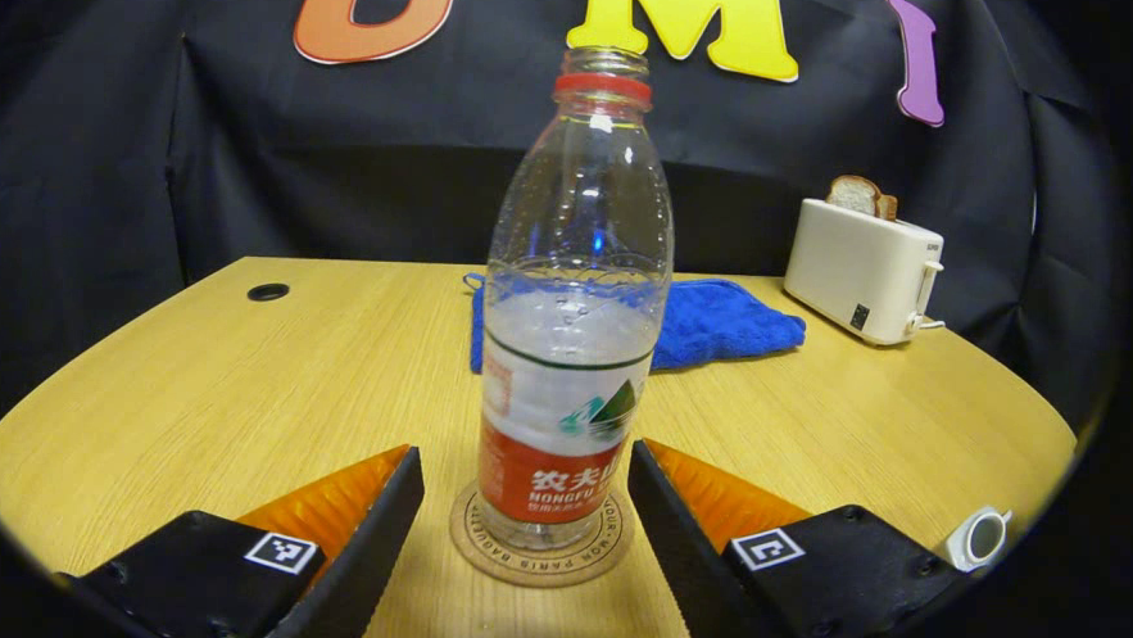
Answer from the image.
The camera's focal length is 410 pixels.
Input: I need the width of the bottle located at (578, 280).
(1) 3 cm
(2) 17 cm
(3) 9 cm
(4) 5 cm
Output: (4)
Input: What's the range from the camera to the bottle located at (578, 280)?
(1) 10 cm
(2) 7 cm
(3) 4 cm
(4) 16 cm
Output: (1)
